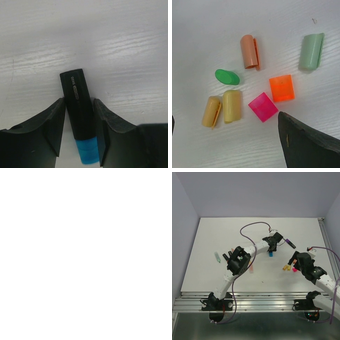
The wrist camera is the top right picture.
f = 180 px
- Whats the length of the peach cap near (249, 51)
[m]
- 0.040 m
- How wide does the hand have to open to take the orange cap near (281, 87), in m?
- 0.027 m
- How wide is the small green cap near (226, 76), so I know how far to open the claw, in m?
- 0.017 m
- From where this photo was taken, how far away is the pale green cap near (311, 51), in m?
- 0.202 m
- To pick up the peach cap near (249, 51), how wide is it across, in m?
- 0.020 m
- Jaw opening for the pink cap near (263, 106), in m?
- 0.025 m
